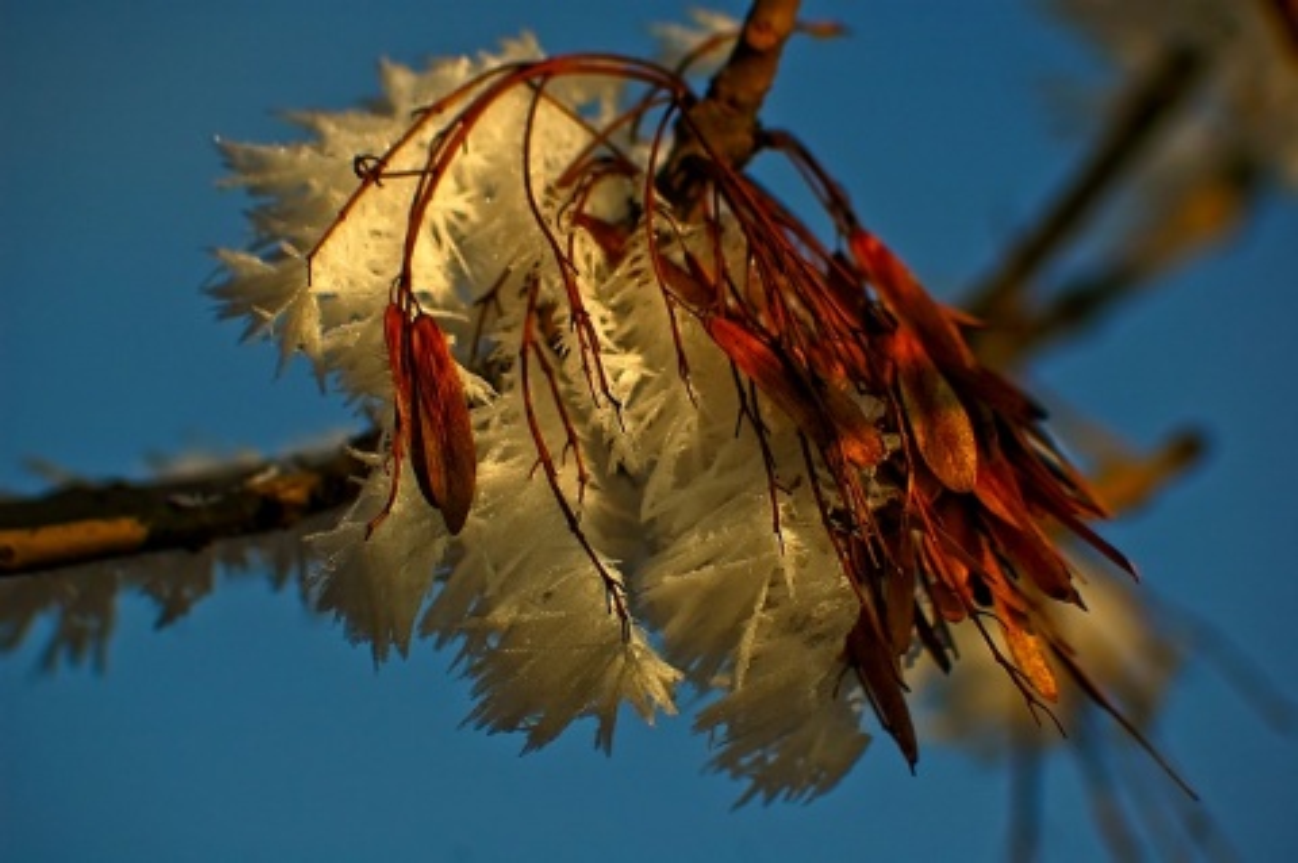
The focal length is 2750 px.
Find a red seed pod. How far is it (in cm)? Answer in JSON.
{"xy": [428, 417], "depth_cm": 39.6}
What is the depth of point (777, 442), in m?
0.409
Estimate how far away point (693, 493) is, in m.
0.407
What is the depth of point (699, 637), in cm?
41.0
